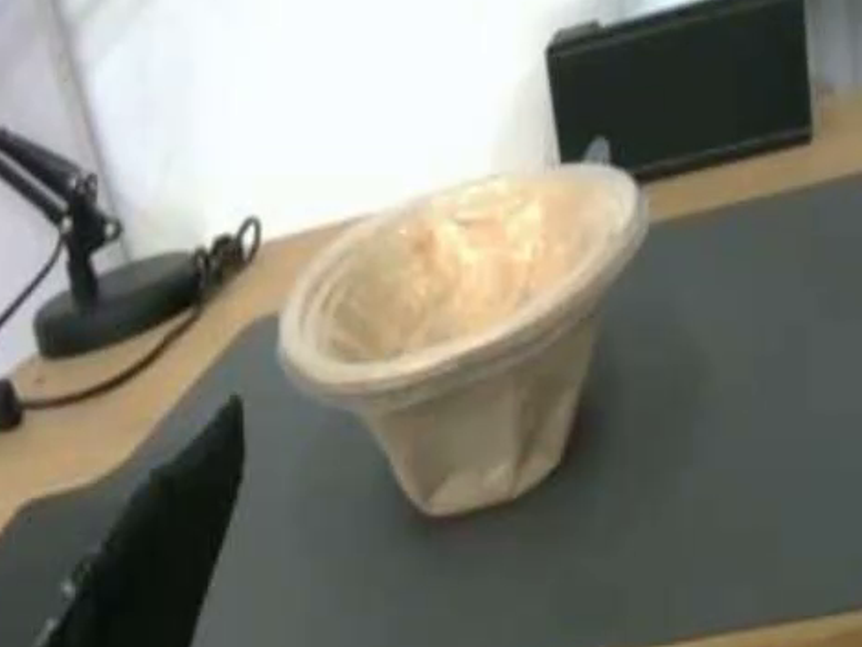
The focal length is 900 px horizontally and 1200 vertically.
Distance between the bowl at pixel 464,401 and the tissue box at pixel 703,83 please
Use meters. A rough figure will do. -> About 0.45 m.
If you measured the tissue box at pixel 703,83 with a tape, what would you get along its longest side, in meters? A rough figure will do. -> About 0.19 m.
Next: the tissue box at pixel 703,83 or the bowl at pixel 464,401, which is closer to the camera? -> The bowl.
